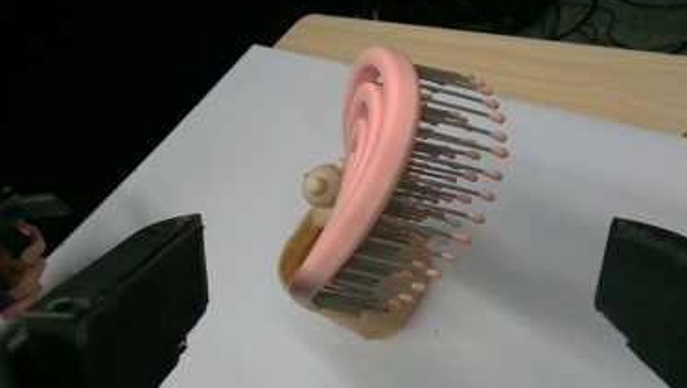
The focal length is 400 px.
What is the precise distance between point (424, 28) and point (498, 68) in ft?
0.411

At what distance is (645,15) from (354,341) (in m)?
1.393

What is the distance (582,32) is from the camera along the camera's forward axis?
1.213 m

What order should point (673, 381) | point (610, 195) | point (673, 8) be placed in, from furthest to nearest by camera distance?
point (673, 8) > point (610, 195) > point (673, 381)

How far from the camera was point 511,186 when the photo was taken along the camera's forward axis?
28.7cm

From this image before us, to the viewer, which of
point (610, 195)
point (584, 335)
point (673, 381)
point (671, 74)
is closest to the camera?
point (673, 381)

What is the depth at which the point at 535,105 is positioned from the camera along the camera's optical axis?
31.5 centimetres

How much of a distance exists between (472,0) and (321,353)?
1.364m

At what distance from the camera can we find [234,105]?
515 millimetres

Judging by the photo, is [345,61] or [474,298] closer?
[474,298]

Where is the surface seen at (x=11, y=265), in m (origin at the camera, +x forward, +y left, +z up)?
(0.405, 0.327, -0.071)

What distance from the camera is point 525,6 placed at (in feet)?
4.145

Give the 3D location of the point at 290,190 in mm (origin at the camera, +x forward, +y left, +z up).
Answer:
(390, 51, 4)

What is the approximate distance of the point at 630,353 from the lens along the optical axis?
0.672 ft

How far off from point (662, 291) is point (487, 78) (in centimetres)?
34.2

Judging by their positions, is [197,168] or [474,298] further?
[197,168]

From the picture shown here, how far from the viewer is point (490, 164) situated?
305 millimetres

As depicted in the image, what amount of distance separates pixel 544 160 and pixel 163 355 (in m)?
0.284

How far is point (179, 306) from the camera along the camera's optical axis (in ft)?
0.257

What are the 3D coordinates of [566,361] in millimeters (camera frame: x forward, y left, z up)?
(216, -124, -94)

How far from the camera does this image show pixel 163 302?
7.3 centimetres

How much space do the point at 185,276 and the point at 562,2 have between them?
1.595 meters
